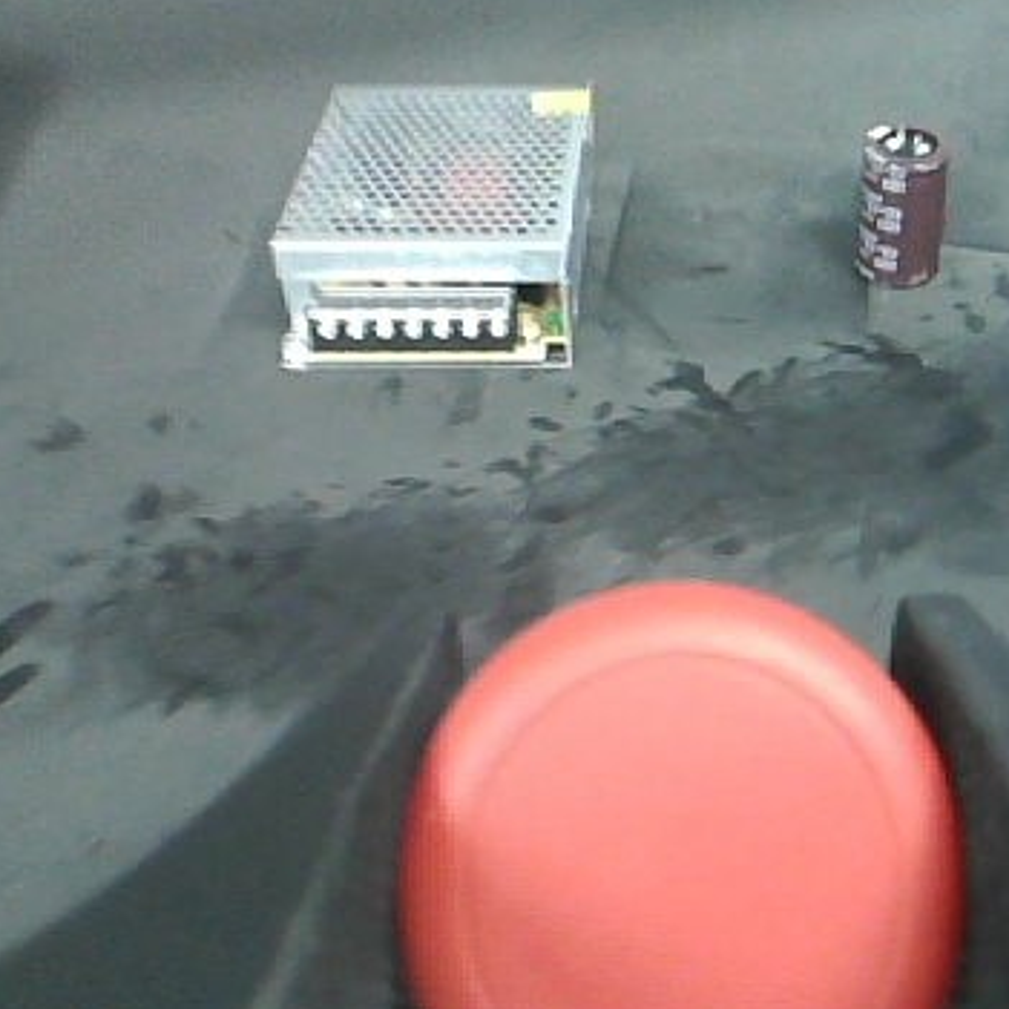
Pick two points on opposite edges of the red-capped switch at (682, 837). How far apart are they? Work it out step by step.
True size ≈ 3.5 cm
Edges: (403, 837), (958, 837)
Size in pixels = 958 - 403 = 555 px
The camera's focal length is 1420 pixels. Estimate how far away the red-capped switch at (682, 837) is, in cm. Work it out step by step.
Depth = focal length * true size / size in pixels = 1420 * 3.5 / 555 = 9.0 cm
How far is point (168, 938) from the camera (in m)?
0.068
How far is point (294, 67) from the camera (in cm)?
65.6
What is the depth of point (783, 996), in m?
0.084
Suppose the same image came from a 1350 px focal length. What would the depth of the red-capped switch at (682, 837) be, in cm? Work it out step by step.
Depth = focal length * true size / size in pixels = 1350 * 3.5 / 555 = 8.5 cm
